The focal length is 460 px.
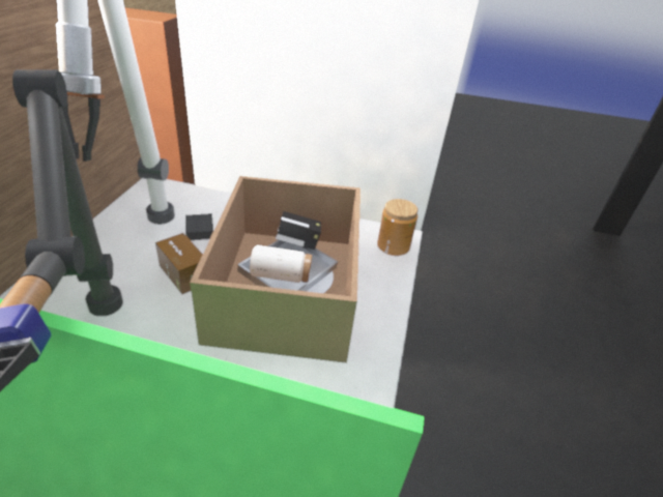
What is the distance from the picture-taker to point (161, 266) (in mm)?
1082

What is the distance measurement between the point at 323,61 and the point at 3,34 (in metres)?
0.848

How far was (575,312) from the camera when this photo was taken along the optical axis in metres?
2.518

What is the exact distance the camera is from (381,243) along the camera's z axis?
1.199 meters

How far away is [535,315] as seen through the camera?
2.470 meters

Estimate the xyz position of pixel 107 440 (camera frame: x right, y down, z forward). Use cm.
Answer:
(-34.5, 29.6, 69.4)

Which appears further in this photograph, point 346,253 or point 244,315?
point 346,253

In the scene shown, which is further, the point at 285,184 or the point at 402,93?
the point at 402,93

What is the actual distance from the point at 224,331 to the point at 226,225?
0.795 ft

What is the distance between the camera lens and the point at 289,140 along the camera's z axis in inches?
63.32

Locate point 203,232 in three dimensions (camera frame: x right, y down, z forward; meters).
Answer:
(-0.330, -0.042, 1.176)

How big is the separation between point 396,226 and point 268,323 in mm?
440

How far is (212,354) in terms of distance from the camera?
902 mm

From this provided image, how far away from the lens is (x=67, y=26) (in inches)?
28.62

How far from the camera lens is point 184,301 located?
3.309 feet

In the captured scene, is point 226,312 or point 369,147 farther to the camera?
point 369,147

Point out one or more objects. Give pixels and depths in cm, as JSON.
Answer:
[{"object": "box", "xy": [298, 230], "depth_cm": 108.1}, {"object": "jar", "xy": [280, 264], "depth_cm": 95.9}]

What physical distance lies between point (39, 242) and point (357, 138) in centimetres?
111.7
